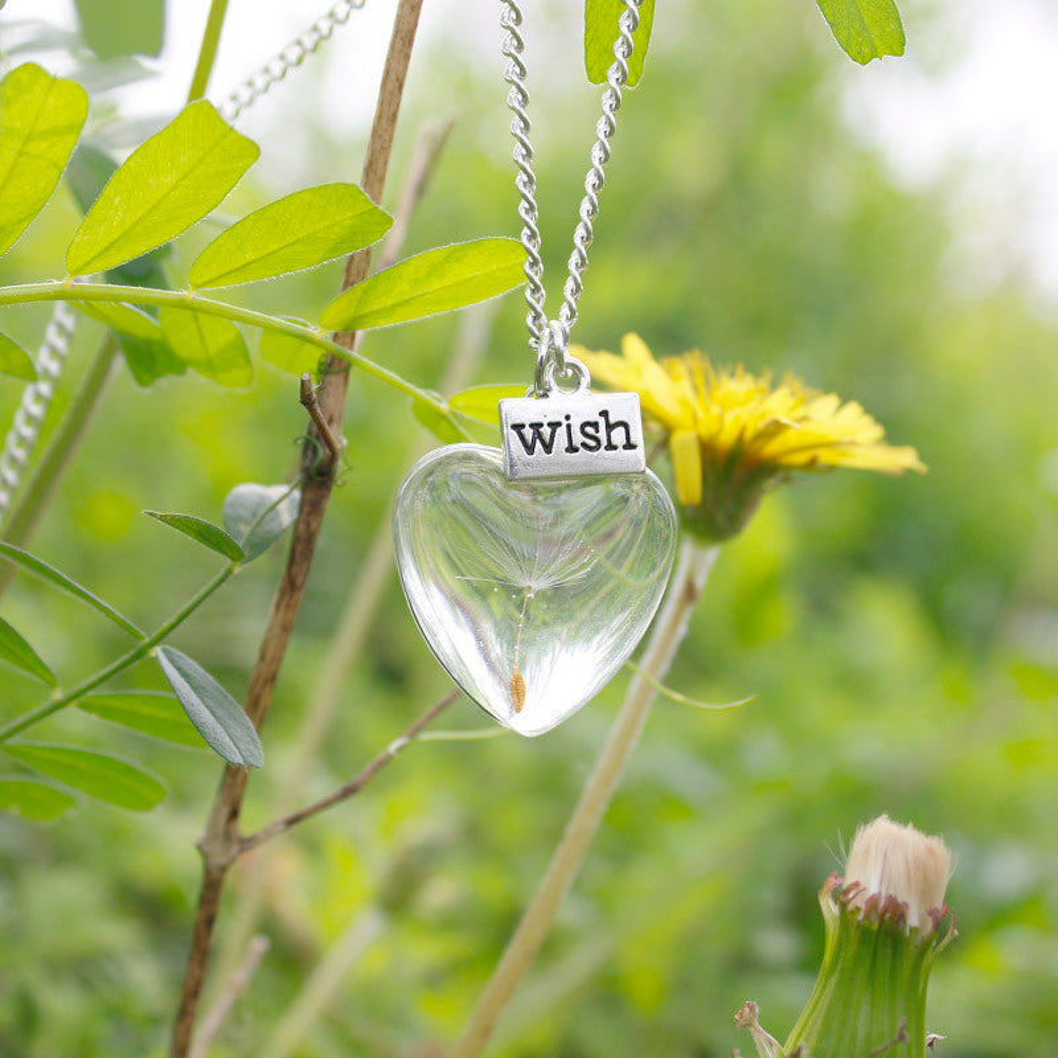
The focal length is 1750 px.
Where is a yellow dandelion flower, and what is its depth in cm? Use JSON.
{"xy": [742, 430], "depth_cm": 17.3}
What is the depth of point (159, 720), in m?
0.162
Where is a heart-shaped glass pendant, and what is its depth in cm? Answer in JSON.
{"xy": [530, 577], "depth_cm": 15.1}
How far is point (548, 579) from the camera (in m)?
0.150
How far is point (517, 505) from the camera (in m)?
0.150
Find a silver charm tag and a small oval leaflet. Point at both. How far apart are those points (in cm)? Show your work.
Silver charm tag: at (571, 435), depth ≈ 14.8 cm
Small oval leaflet: at (212, 709), depth ≈ 14.2 cm
Difference across the image ≈ 3.7 cm
Depth difference = 14.8 − 14.2 = 0.6 cm
Distance = √(difference across the image² + depth difference²) = √(3.7² + 0.6²) = 3.7 cm
